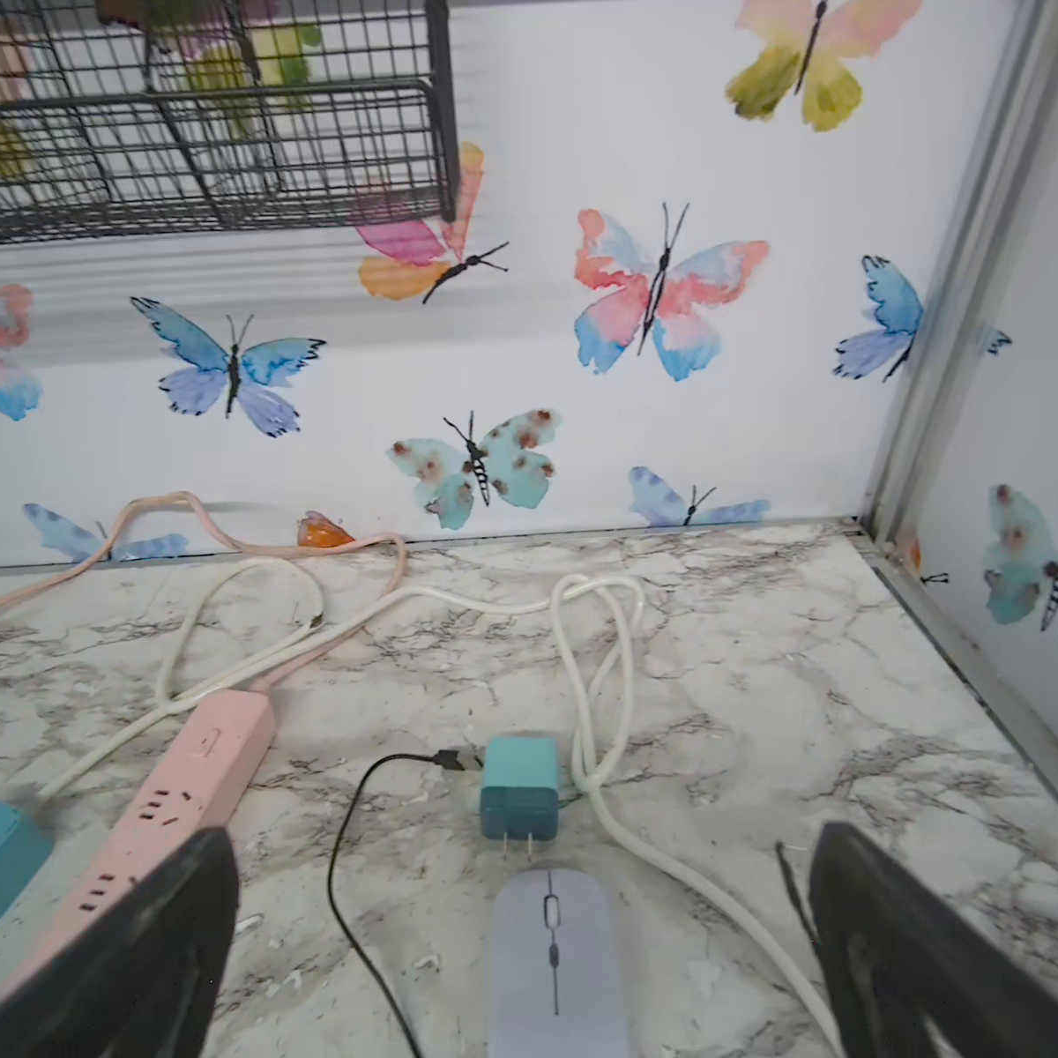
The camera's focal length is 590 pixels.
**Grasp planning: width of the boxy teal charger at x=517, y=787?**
1.6 in

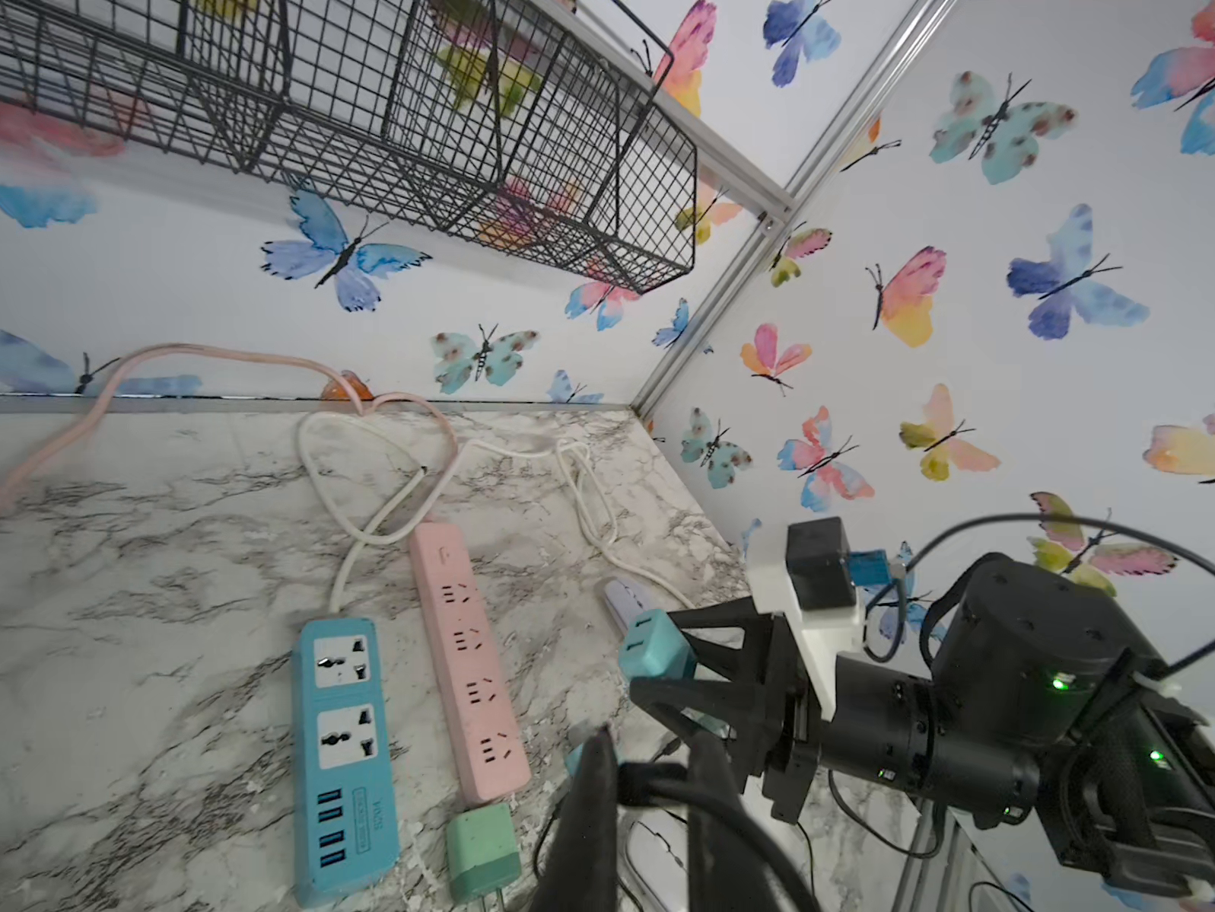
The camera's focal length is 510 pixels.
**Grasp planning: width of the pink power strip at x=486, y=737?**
2.0 in

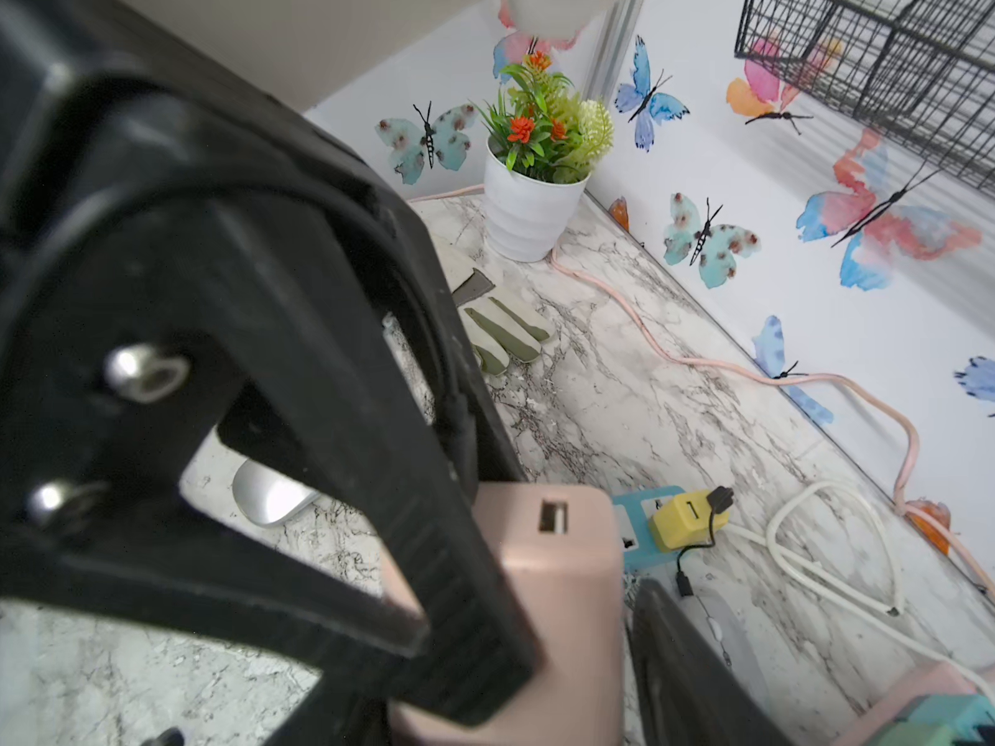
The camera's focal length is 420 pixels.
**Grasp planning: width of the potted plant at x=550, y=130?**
4.6 in

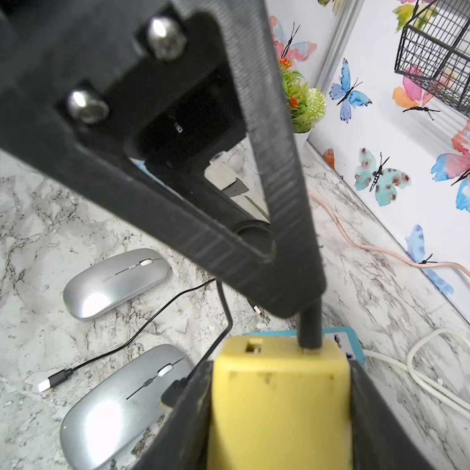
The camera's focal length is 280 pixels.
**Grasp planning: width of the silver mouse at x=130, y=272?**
2.2 in

